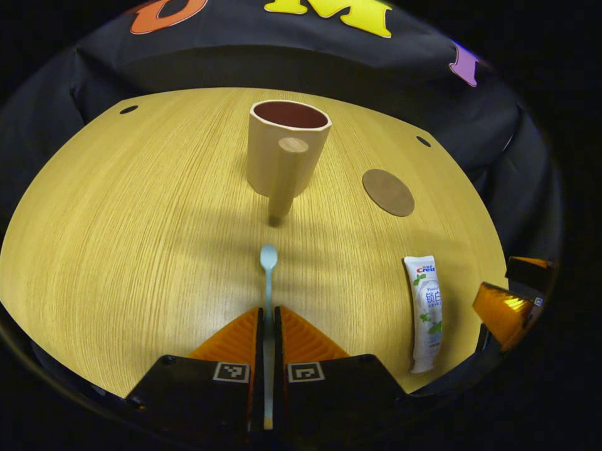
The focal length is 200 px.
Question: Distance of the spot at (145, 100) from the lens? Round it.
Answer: 0.30 m

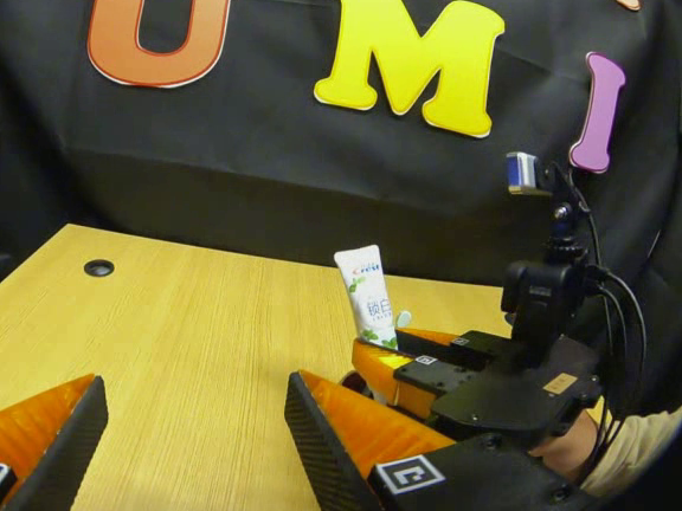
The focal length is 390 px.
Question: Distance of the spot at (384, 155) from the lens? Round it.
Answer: 0.64 m

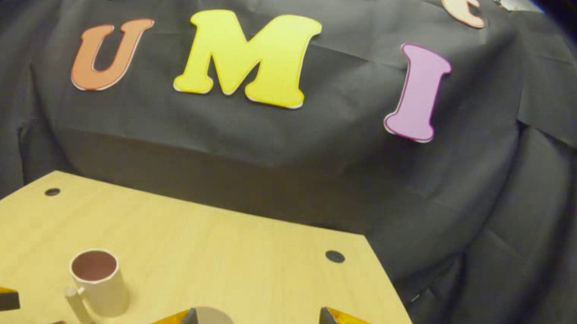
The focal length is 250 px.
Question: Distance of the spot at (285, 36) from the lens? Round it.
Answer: 0.58 m

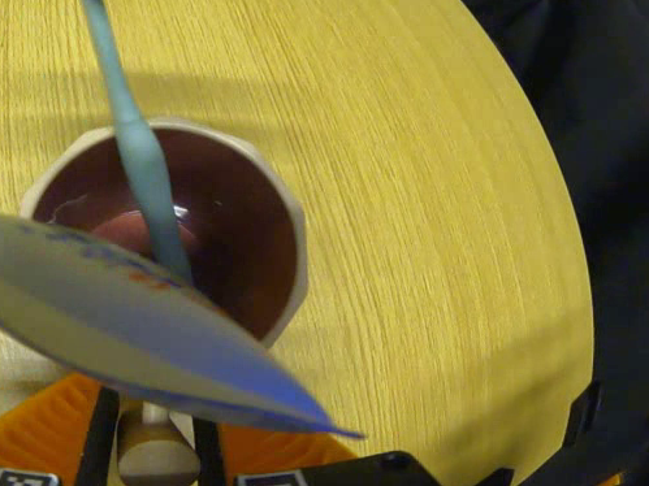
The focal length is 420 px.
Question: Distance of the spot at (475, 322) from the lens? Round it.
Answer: 0.33 m

